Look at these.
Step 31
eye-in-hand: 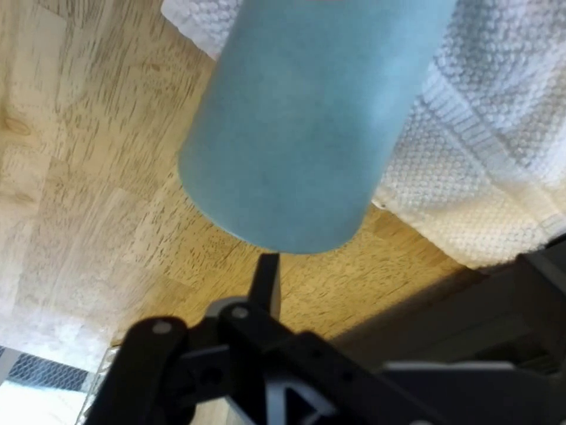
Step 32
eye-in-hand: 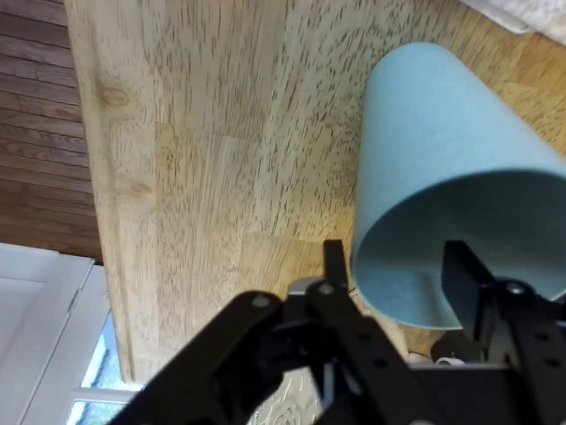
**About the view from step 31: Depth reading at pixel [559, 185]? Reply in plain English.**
Roughly 235 millimeters from the viewpoint.

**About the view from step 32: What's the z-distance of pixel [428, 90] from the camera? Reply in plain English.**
Close to 171 millimeters.

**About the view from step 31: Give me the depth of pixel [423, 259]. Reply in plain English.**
Estimated at 312 millimeters.

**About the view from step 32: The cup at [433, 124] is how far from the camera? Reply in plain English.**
Its depth is about 147 millimeters.

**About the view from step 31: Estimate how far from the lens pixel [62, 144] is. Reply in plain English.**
I'd say 282 millimeters.

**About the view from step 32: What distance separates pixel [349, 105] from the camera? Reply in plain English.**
Maybe 257 millimeters.

